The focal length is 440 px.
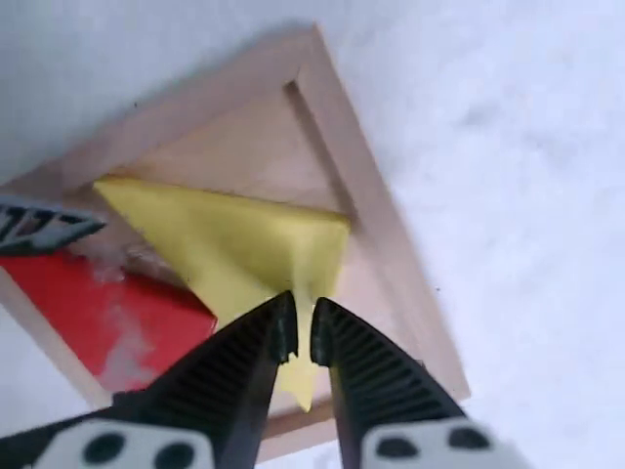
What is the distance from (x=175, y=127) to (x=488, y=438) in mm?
100

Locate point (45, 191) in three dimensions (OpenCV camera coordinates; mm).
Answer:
(-78, -12, 124)

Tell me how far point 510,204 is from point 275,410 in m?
0.112

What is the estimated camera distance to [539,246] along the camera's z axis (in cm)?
13.3

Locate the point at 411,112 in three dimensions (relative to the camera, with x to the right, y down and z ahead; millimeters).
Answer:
(23, -32, 114)

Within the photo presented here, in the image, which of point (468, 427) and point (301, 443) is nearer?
point (468, 427)

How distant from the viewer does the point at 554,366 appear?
0.511ft

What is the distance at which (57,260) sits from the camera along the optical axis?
0.133 m

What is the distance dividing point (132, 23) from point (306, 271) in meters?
0.078

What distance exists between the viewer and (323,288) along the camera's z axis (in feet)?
0.447

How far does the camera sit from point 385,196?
0.123 meters

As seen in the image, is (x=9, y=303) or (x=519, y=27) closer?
(x=519, y=27)

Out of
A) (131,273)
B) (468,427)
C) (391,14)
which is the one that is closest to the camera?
(468,427)

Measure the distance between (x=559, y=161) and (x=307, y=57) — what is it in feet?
0.239

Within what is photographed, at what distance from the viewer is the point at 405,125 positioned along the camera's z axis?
4.55 inches

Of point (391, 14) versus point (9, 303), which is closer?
point (391, 14)

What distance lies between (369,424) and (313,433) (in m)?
0.095

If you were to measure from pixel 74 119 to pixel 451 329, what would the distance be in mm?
129

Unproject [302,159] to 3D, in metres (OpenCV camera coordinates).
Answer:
(-0.006, -0.020, 0.120)

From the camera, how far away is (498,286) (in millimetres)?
140

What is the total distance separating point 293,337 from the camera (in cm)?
12.4

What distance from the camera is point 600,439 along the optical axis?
6.85 inches

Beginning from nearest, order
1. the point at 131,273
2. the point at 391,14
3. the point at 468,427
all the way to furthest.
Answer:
the point at 468,427, the point at 391,14, the point at 131,273
